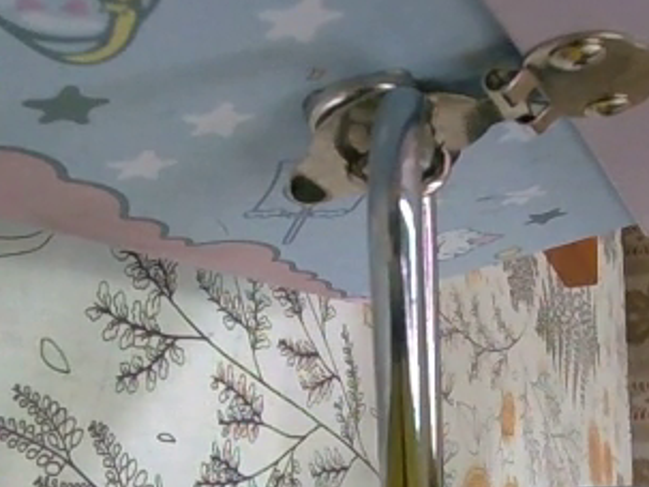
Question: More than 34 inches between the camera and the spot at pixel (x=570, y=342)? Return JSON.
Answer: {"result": false}

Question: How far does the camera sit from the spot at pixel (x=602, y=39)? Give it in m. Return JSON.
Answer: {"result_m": 0.07}

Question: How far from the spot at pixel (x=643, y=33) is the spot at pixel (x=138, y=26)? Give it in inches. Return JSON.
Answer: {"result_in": 2}

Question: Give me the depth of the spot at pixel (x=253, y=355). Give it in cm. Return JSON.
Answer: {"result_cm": 18}

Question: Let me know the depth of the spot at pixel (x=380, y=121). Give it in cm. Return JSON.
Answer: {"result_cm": 8}

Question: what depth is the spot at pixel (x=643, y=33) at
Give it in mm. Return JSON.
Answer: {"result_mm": 74}

